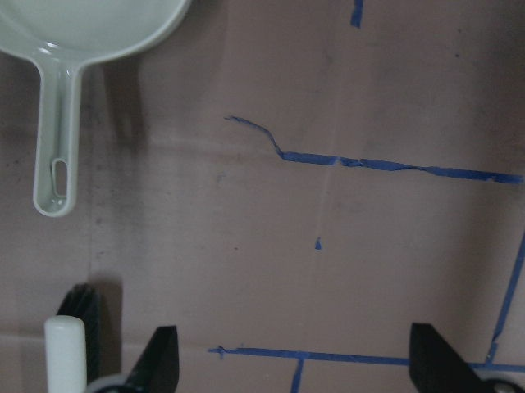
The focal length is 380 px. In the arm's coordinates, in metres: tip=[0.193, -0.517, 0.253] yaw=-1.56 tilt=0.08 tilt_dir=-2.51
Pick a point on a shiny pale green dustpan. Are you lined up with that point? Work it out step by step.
Shiny pale green dustpan: at (66, 36)
Where the gripper would land: (265, 208)
Offset right in the picture ~ -0.188 m
Offset up in the picture ~ 0.177 m
Picture right, in the arm's axes = (cos(yaw), sin(yaw)) = (cos(-1.56), sin(-1.56)) = (0.011, -1.000)
Picture up, in the arm's axes = (-sin(yaw), cos(yaw)) = (1.000, 0.011)
Move = offset right * picture right + offset up * picture up = -0.188 * (0.011, -1.000) + 0.177 * (1.000, 0.011) = (0.175, 0.190) m
New position = tip + move = (0.193, -0.517) + (0.175, 0.190) = (0.368, -0.327) m
Distance to move = sqrt(0.175**2 + 0.190**2) = 0.258 m
Lined up (within 0.02 m)? 0.258 >= 0.02, so no
